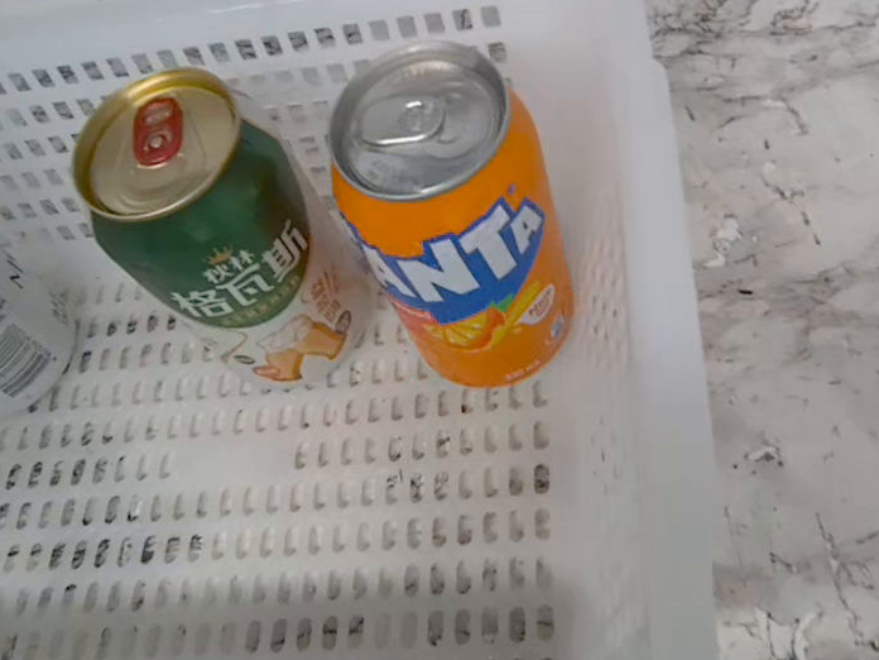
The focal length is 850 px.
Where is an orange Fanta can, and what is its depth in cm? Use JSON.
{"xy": [438, 151], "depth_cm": 23.6}
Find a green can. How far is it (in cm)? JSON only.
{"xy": [211, 225], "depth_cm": 25.1}
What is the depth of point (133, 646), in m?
0.302
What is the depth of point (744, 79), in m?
0.387
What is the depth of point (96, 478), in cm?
33.7
